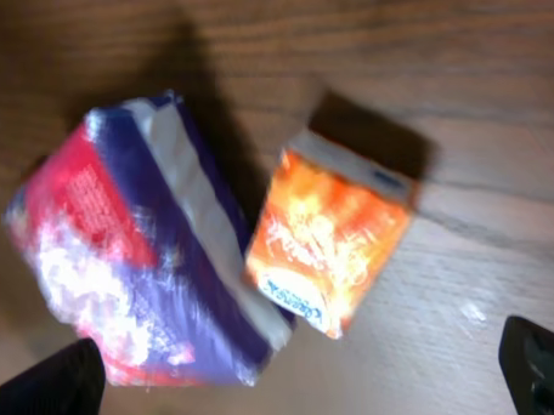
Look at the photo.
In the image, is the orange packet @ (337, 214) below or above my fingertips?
In the image, the orange packet @ (337, 214) is above the fingertips.
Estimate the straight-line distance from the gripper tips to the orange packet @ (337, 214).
Close to 2.2 in.
